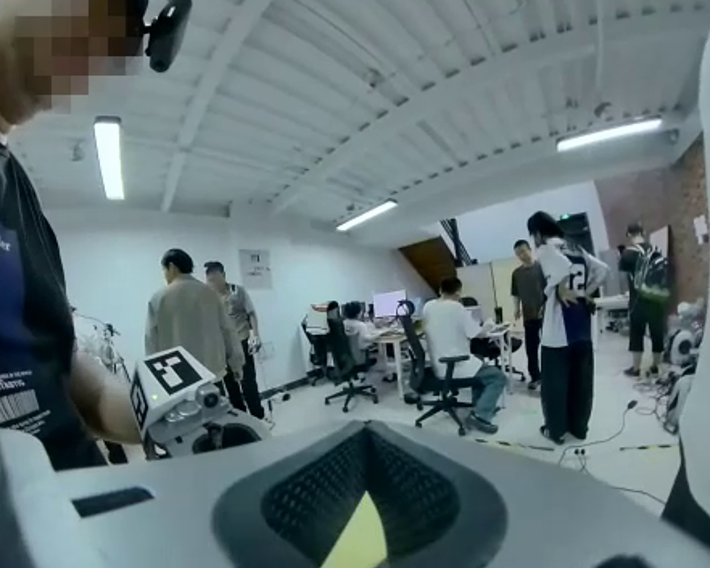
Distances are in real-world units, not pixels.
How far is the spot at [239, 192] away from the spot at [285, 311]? 1935 millimeters.
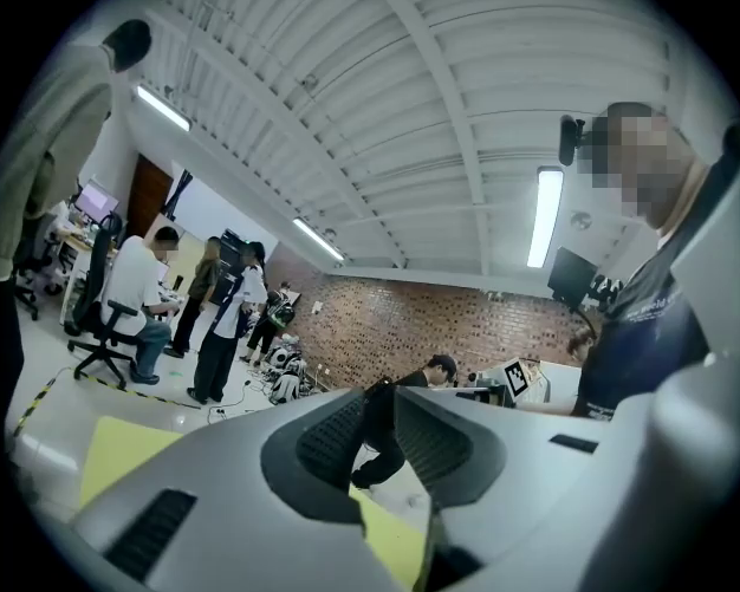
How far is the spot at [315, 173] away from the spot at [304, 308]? 3332 millimeters.
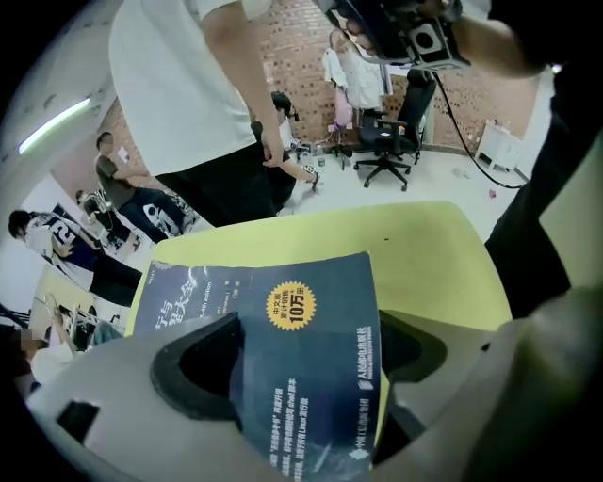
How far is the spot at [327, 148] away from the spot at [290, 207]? 1222 millimeters.
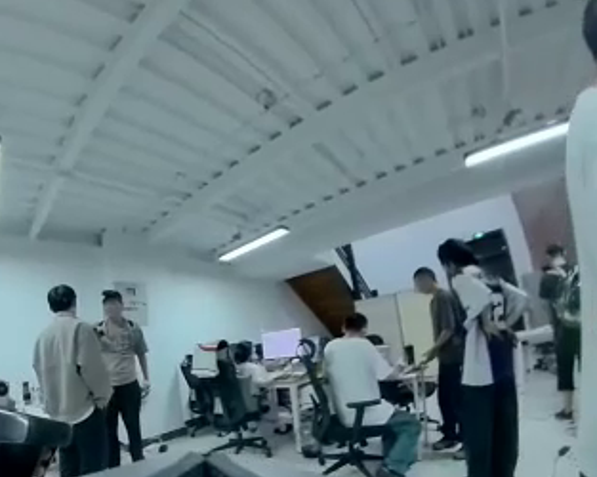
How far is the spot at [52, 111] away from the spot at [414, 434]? 3563 millimeters.
